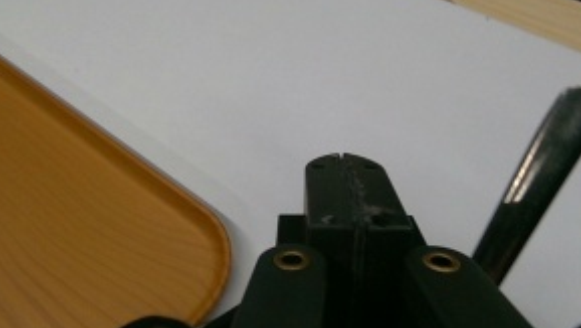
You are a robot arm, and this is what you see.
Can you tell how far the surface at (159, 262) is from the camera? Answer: 20.7 centimetres
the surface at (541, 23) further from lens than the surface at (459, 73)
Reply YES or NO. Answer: YES
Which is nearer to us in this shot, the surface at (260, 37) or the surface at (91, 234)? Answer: The surface at (91, 234)
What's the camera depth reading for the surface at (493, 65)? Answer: 28.4 centimetres
